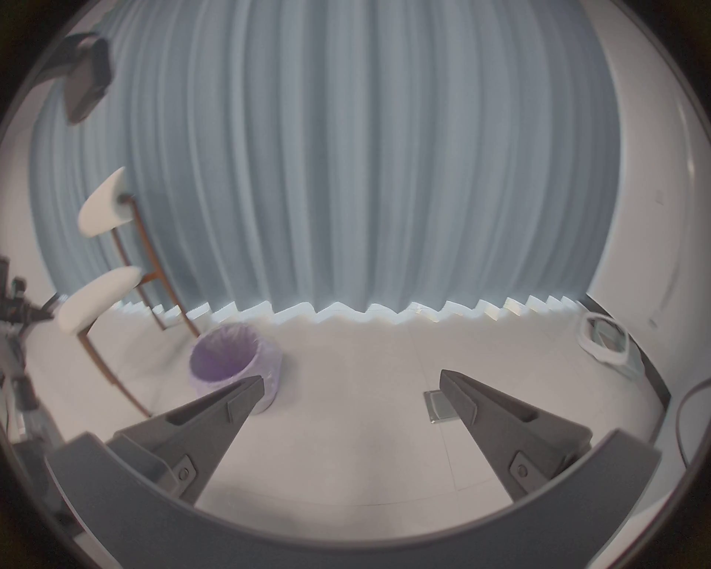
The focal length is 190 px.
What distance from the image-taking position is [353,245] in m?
0.756

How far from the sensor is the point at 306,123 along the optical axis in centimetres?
50.3

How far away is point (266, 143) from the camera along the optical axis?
1.836ft

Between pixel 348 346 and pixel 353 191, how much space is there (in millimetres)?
605

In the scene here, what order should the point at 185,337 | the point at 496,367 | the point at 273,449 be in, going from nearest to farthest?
1. the point at 273,449
2. the point at 496,367
3. the point at 185,337

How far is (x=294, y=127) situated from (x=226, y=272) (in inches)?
25.76

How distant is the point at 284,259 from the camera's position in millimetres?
819

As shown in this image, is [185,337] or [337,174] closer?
[337,174]

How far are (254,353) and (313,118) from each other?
2.565ft

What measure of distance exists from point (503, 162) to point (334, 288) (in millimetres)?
923

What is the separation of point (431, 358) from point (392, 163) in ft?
2.447

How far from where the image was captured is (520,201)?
60.7 centimetres

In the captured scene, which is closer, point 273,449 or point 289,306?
point 273,449

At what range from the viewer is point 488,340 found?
2.485ft

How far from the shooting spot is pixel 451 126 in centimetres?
50.7

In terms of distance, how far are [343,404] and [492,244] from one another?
0.874m

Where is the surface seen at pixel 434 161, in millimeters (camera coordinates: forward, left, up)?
(590, -288, 447)

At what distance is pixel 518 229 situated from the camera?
26.34 inches

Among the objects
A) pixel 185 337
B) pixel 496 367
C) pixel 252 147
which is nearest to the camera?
pixel 252 147

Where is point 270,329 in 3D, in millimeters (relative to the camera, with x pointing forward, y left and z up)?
(853, 402, -209)

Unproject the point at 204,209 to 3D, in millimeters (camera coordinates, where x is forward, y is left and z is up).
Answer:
(613, 600, 304)

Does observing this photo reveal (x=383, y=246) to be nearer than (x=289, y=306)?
Yes

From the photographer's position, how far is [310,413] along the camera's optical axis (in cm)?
53.2
